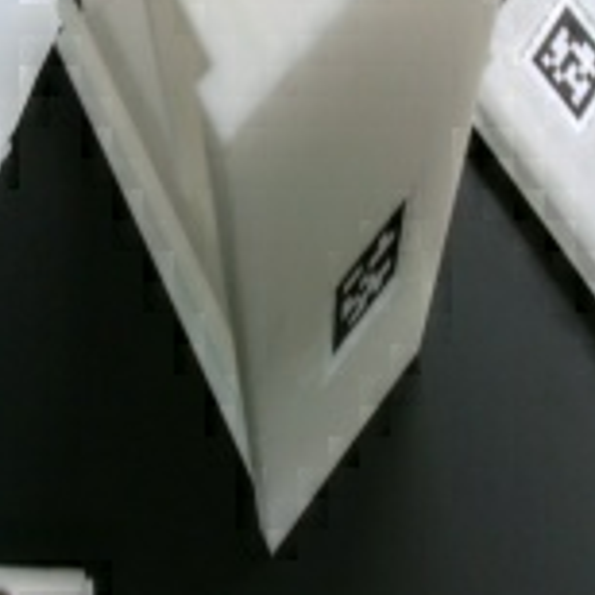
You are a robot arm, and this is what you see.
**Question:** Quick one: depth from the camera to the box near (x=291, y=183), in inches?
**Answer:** roughly 3.7 inches

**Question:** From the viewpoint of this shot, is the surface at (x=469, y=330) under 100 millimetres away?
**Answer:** no

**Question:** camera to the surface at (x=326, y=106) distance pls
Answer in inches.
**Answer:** roughly 3.5 inches

